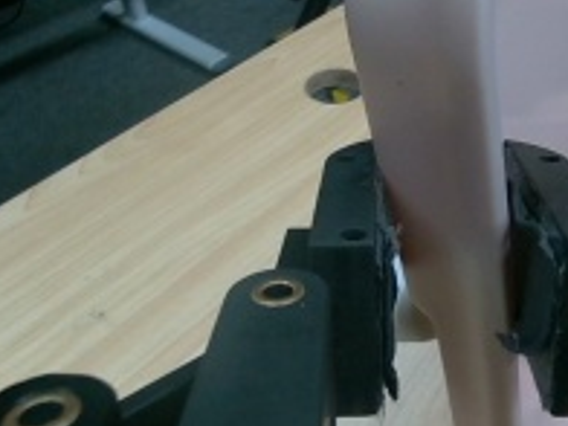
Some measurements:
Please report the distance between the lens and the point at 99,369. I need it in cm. 35.3 cm.
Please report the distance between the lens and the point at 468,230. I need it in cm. 9.3 cm.
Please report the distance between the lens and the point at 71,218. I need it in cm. 43.5 cm.
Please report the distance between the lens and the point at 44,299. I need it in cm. 39.0 cm.
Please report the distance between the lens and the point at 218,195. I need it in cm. 43.6 cm.
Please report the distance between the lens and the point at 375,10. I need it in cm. 8.4 cm.
